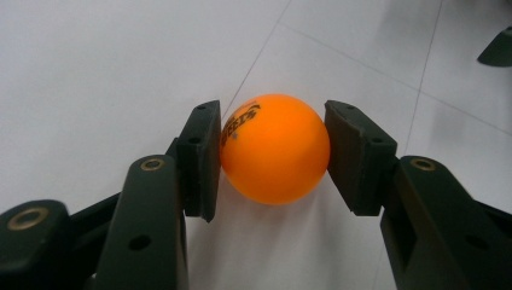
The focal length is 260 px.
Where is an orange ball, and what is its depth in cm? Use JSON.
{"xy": [274, 141], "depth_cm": 7.4}
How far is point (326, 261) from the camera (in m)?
0.113
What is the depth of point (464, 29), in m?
0.176
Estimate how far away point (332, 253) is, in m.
0.114
